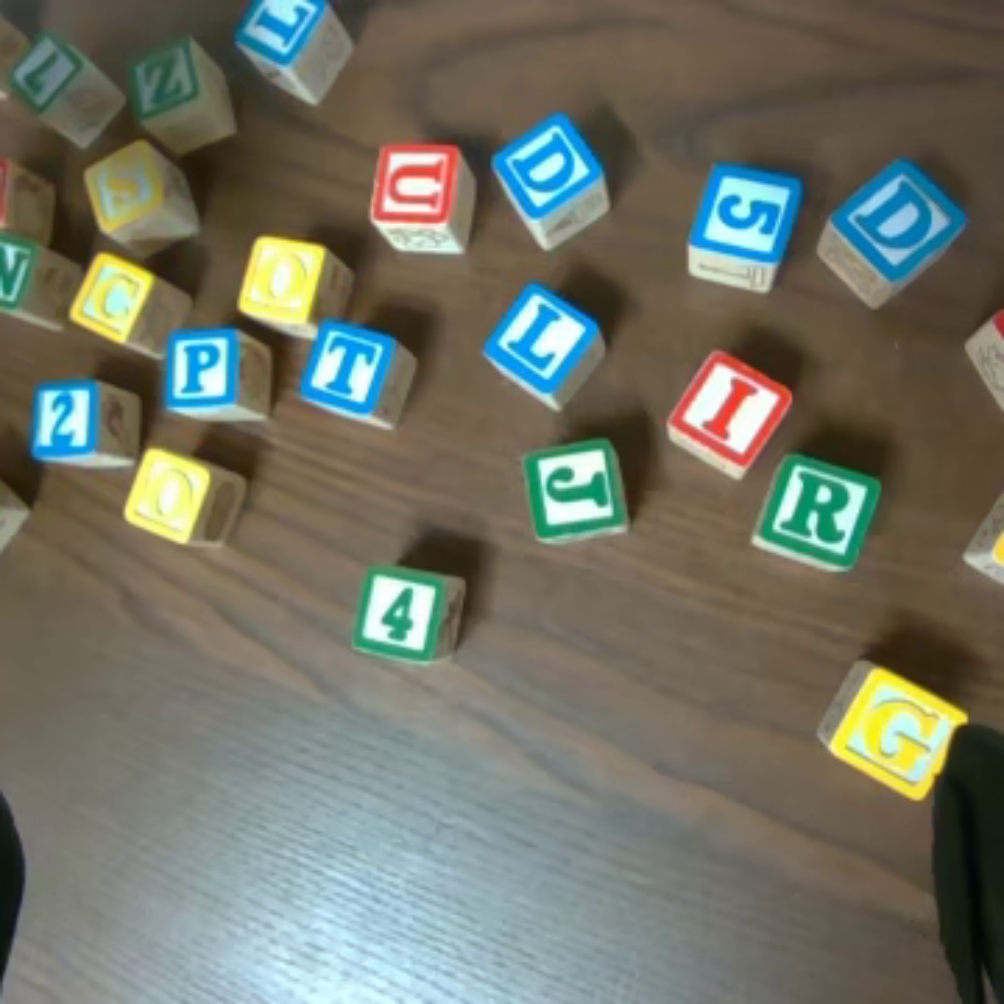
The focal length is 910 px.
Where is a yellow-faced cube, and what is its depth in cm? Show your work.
Position in the image: (299, 280)
Endpoints: (248, 272), (344, 303)
Span in the image = sqrt((344 - 248)^2 + (303 - 272)^2) = 101 px
Physical span: about 3.8 cm
Depth = focal length * physical span / span in the image = 910 * 3.8 / 101 = 34.2 cm
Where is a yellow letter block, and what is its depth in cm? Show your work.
Position in the image: (888, 726)
Endpoints: (866, 773), (914, 686)
Span in the image = sqrt((914 - 866)^2 + (773 - 686)^2) = 99 px
Physical span: about 3.0 cm
Depth = focal length * physical span / span in the image = 910 * 3.0 / 99 = 27.6 cm
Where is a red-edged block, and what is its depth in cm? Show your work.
Position in the image: (732, 405)
Endpoints: (701, 458), (754, 370)
Span in the image = sqrt((754 - 701)^2 + (458 - 370)^2) = 103 px
Physical span: about 3.3 cm
Depth = focal length * physical span / span in the image = 910 * 3.3 / 103 = 29.2 cm
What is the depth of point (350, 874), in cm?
34.0
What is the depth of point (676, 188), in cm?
33.4
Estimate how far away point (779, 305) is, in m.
0.32
